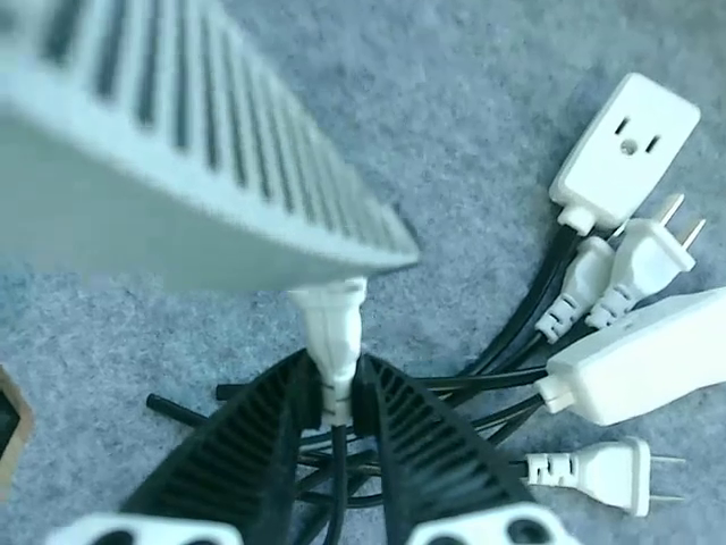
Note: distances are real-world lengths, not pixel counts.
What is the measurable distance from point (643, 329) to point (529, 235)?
6.0cm

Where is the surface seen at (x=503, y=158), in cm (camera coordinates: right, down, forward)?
(4.8, -4.3, 19.3)

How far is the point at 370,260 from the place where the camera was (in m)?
0.067

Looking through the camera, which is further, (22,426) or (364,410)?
(22,426)

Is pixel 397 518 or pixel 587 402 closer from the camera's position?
pixel 397 518

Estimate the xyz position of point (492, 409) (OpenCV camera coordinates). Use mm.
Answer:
(40, 47, 175)

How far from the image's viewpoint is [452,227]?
18.7 cm

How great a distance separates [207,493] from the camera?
0.265ft

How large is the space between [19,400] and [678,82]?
0.877ft

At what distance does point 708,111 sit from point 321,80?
0.153 meters

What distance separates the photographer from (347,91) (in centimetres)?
19.5

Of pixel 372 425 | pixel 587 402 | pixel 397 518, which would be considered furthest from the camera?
pixel 587 402

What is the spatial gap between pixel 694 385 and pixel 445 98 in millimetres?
128

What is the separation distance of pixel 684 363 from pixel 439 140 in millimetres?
110

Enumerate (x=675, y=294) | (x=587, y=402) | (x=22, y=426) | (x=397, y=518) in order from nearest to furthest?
(x=397, y=518) → (x=587, y=402) → (x=22, y=426) → (x=675, y=294)

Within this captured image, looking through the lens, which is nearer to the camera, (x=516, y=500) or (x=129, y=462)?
(x=516, y=500)

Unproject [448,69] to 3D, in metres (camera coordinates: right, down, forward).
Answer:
(0.029, -0.079, 0.200)

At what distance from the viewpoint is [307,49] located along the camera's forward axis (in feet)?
0.650

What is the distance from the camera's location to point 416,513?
7.9 cm

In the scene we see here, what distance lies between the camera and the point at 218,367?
0.568 feet

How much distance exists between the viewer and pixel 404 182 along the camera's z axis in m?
0.189

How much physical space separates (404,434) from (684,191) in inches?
6.36

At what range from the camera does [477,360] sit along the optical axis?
0.176 meters
